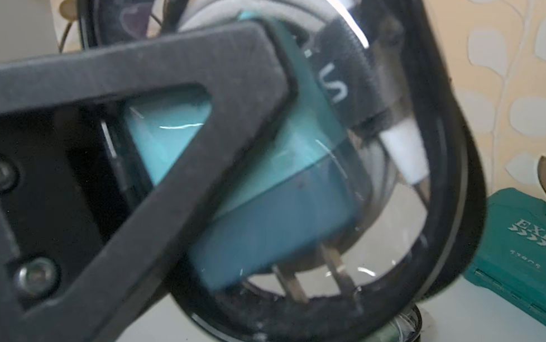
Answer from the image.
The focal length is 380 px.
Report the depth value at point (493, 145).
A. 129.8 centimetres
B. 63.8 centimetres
B

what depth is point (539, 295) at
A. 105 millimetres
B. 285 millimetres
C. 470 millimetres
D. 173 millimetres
C

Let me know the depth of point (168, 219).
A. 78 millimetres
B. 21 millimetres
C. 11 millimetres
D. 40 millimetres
A

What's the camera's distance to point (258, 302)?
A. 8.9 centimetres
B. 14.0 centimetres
A

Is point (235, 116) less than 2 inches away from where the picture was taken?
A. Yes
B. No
B

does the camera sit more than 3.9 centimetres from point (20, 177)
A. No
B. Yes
B

